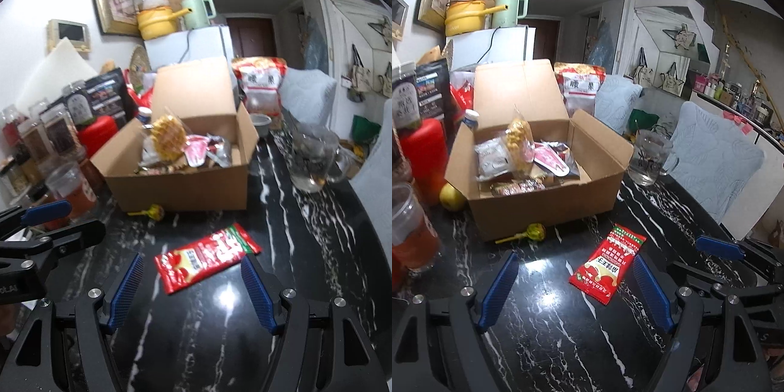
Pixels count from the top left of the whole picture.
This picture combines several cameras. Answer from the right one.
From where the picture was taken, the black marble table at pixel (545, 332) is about 16.9 cm away.
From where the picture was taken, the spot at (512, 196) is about 21.0 cm away.
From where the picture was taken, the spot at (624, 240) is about 28.2 cm away.
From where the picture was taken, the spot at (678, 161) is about 40.2 cm away.
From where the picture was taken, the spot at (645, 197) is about 39.4 cm away.
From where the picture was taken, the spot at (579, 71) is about 50.1 cm away.
